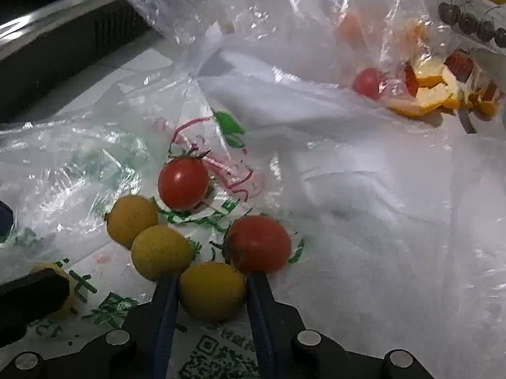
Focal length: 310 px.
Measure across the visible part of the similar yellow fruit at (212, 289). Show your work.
True size ~ 2.4 cm
Edges: (212, 261), (212, 322)
Apparent size = 322 - 261 = 61 px
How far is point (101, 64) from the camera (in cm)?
31.4
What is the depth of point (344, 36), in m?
0.181
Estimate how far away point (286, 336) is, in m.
0.080
